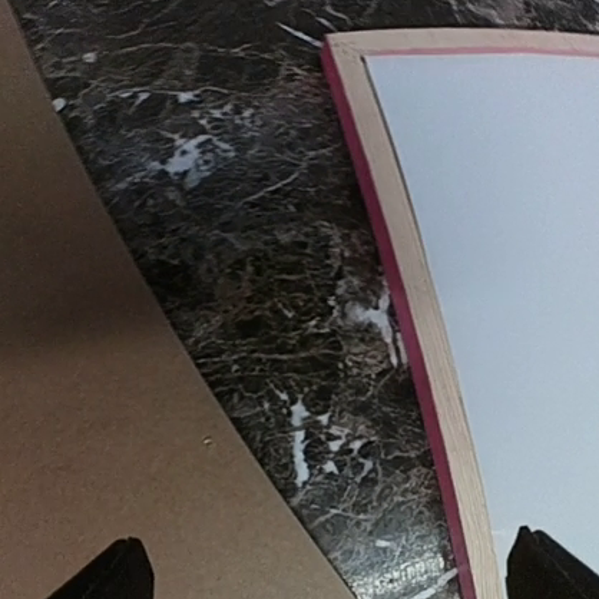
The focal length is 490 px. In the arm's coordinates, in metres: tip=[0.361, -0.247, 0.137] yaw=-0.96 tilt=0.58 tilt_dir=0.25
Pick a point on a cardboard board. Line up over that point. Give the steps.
Cardboard board: pixel (50, 426)
Going straight down, the gripper lands at: (267, 461)
Offset right in the picture ≈ -0.100 m
Offset up in the picture ≈ 0.015 m
Picture right, in the arm's axes = (cos(yaw), sin(yaw)) = (cos(-0.96), sin(-0.96)) = (0.574, -0.819)
Picture up, in the arm's axes = (-sin(yaw), cos(yaw)) = (0.819, 0.574)
Move = offset right × picture right + offset up × picture up = -0.100 × (0.574, -0.819) + 0.015 × (0.819, 0.574) = (-0.045, 0.091) m
Target = tip + move = (0.361, -0.247) + (-0.045, 0.091) = (0.316, -0.156) m
Distance to move = √((-0.045)² + 0.091²) = 0.102 m
Lined up to begin with (within 0.02 m)? 0.102 ≥ 0.02, so no
